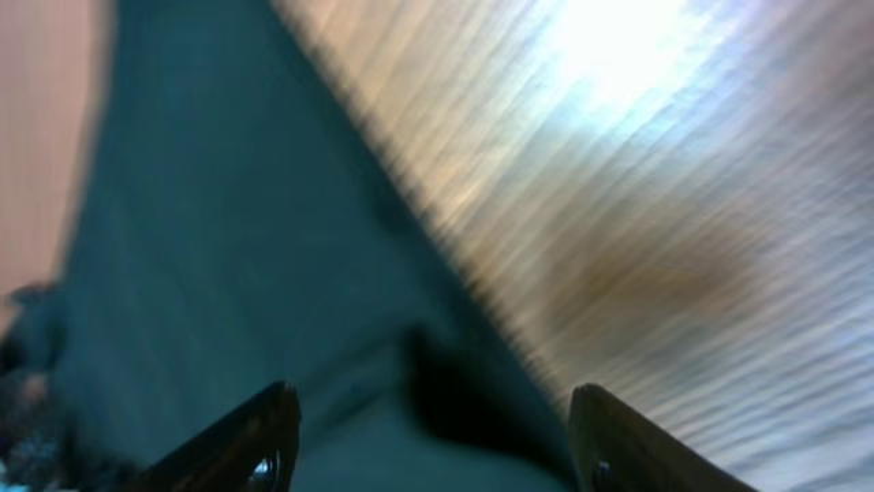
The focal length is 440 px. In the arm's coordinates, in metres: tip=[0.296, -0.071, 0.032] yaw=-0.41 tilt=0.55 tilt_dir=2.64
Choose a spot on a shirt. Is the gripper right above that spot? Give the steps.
Shirt: pixel (247, 275)
Where the gripper would land: (508, 319)
Gap right in the image ≈ -0.122 m
Gap up in the image ≈ -0.017 m, after correcting for the viewing angle (in raw pixels, the point is above the landing spot)
Image right, in the arm's axes = (cos(yaw), sin(yaw)) = (cos(-0.41), sin(-0.41)) = (0.917, -0.399)
Image up, in the arm's axes = (-sin(yaw), cos(yaw)) = (0.399, 0.917)
Move = gap right × image right + gap up × image up = -0.122 × (0.917, -0.399) + (-0.017) × (0.399, 0.917) = (-0.119, 0.033) m
Goal = tip + move = (0.296, -0.071) + (-0.119, 0.033) = (0.177, -0.038) m
Length of the move = √((-0.119)² + 0.033²) = 0.123 m
Lined up (within 0.02 m)? 0.123 ≥ 0.02, so no
